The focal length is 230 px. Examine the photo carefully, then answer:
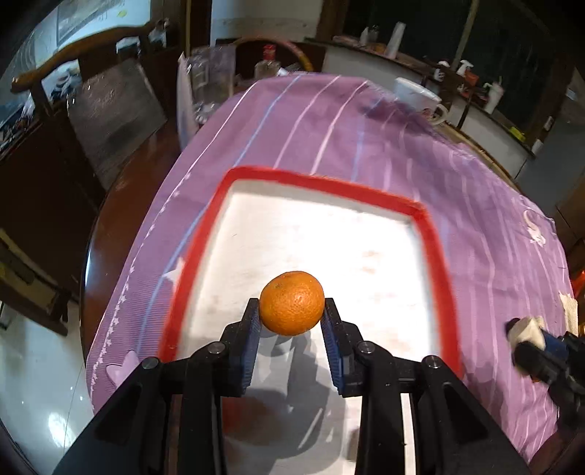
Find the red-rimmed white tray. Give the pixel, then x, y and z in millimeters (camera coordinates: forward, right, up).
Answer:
(437, 255), at (177, 135, -9)

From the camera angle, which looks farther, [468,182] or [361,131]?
[468,182]

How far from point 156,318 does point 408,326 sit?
0.204 meters

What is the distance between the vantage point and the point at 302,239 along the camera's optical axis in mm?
194

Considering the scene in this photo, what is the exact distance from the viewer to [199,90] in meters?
0.316

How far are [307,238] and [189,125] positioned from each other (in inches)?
8.22

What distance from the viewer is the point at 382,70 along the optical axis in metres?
1.030

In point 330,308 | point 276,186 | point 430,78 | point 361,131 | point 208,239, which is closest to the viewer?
point 330,308

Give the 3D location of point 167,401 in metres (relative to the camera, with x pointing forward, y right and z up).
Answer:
(0.057, -0.044, -0.055)

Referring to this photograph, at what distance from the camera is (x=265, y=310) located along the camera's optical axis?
0.105m

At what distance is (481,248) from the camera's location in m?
0.228

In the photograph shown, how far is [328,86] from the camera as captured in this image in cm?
28.5

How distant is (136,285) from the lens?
160mm

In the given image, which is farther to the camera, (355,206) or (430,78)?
(430,78)

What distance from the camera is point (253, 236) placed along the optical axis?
0.191m

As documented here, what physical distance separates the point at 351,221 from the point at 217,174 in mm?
146

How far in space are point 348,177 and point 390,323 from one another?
160 mm

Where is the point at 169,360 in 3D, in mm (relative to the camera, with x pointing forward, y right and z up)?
(112, -76, -70)
